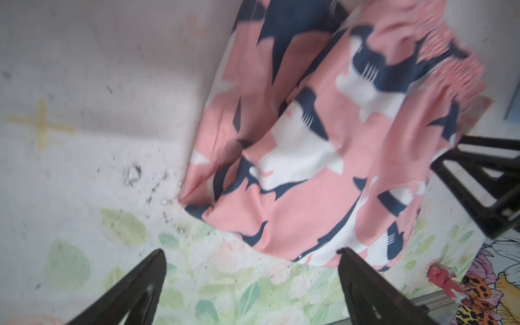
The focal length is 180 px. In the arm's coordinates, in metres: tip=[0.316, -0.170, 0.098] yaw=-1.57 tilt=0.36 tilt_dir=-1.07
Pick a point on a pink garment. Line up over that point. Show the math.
Pink garment: pixel (336, 104)
Going straight down, the gripper lands at: (230, 206)
Offset right in the image ≈ 0.079 m
Offset up in the image ≈ 0.072 m
Image right, in the arm's axes = (cos(yaw), sin(yaw)) = (cos(-1.57), sin(-1.57)) = (0.001, -1.000)
Image up, in the arm's axes = (-sin(yaw), cos(yaw)) = (1.000, 0.001)
Move = offset right × image right + offset up × image up = 0.079 × (0.001, -1.000) + 0.072 × (1.000, 0.001) = (0.072, -0.079) m
New position = tip + move = (0.316, -0.170) + (0.072, -0.079) = (0.388, -0.249) m
Distance to move = √(0.072² + (-0.079)²) = 0.107 m
Lined up already (within 0.02 m)? 0.107 ≥ 0.02, so no
